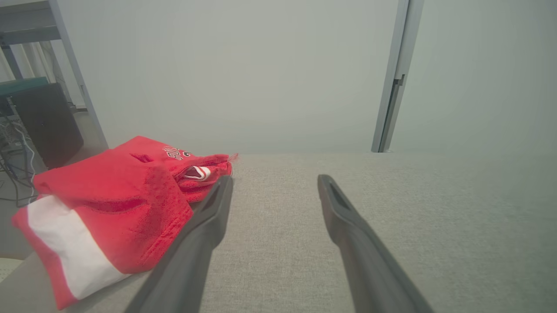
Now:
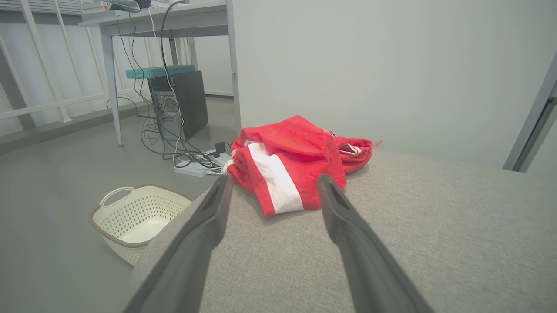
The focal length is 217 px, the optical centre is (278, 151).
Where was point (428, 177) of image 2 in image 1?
[295, 181]
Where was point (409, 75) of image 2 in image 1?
[280, 72]
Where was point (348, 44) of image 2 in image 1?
[213, 42]
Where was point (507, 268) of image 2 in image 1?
hidden
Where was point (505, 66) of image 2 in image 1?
[359, 56]
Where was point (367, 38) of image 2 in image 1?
[231, 35]
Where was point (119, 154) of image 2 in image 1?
out of view
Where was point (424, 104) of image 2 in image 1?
[300, 99]
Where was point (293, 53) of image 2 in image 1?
[153, 55]
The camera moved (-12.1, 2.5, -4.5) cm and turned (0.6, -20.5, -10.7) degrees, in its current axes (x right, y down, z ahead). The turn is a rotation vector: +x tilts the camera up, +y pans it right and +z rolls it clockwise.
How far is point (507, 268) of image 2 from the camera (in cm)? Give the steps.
In image 1: hidden, so can't triangulate
Depth by eye ≈ 20.7 cm
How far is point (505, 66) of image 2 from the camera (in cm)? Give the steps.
In image 1: (359, 56)
Lens distortion: too large to triangulate
Depth by eye ≈ 56.5 cm
